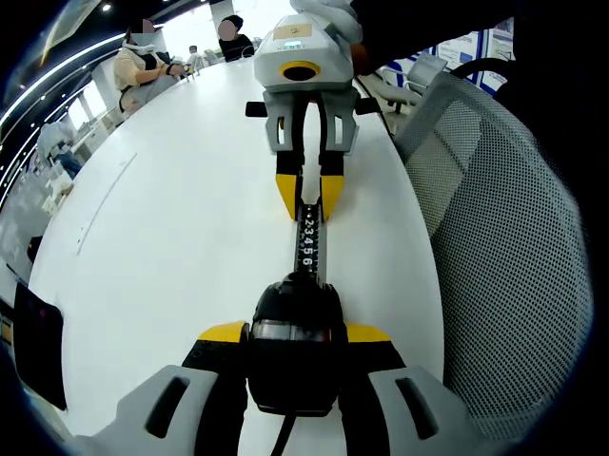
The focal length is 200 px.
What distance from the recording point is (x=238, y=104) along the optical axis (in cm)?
42.5

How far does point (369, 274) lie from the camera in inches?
6.81

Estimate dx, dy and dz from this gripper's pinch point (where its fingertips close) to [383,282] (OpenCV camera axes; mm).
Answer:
(72, -11, 51)

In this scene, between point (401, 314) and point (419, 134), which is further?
point (419, 134)

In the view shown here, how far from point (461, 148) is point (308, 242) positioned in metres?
0.22

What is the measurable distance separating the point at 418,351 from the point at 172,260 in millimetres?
265

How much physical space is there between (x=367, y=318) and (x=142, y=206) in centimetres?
34.6

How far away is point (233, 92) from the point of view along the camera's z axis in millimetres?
500

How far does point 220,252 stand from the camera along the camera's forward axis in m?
0.20

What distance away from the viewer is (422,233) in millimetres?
190

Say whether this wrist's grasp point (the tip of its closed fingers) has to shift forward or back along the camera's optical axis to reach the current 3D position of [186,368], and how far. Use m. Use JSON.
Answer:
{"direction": "back", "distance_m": 0.061}

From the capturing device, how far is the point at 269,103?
0.536ft

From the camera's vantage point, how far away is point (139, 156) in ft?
1.17

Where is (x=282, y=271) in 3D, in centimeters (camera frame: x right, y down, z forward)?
(-1.6, 3.8, 18.1)

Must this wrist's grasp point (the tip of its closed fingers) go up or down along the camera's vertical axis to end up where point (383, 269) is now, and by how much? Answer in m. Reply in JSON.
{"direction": "up", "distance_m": 0.022}

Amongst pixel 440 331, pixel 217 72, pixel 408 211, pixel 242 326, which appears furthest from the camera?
pixel 217 72

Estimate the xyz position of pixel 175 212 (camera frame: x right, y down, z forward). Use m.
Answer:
(-0.167, -0.024, 0.234)

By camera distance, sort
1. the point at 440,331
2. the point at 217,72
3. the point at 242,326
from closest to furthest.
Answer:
the point at 242,326 < the point at 440,331 < the point at 217,72

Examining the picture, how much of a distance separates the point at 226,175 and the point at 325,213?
0.511 feet

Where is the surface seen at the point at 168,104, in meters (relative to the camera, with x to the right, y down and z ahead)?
(-0.563, -0.543, 0.602)

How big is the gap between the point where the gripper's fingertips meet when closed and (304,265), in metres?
0.07

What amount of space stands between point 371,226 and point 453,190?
118mm

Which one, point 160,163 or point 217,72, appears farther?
point 217,72

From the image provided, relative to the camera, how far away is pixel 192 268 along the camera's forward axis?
0.617 ft

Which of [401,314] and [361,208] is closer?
[401,314]

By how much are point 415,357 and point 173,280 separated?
0.25 metres

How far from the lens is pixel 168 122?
0.45 m
